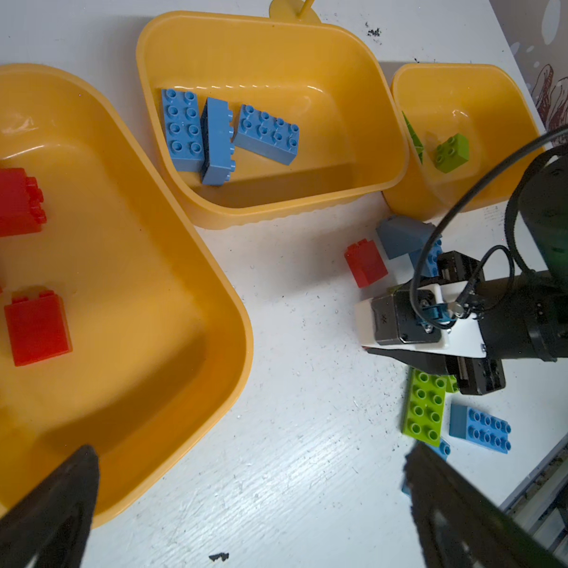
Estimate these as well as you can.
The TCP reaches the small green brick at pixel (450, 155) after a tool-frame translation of 25.7 centimeters right, 3.6 centimeters up and 36.2 centimeters forward.
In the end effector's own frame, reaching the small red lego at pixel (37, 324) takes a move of 14.2 centimeters left, 3.5 centimeters down and 11.9 centimeters forward.
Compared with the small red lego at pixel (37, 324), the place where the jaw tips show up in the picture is lower.
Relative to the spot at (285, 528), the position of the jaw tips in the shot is higher.
